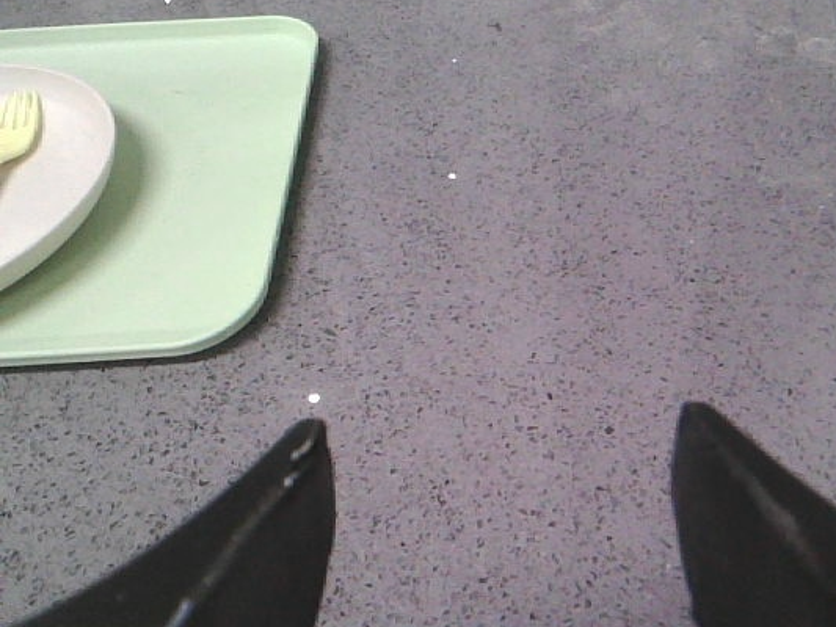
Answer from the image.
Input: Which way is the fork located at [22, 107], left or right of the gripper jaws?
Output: Left
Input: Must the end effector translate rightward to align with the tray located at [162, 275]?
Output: No
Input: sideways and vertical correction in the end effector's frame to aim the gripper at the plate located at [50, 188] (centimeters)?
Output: 23 cm to the left / 4 cm down
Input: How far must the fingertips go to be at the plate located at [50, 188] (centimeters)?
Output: 37 cm
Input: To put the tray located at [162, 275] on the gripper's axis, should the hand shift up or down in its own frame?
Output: Down
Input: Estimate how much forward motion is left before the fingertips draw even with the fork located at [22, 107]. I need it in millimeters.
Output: 335 mm
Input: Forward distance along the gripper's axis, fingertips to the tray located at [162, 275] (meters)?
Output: 0.23 m
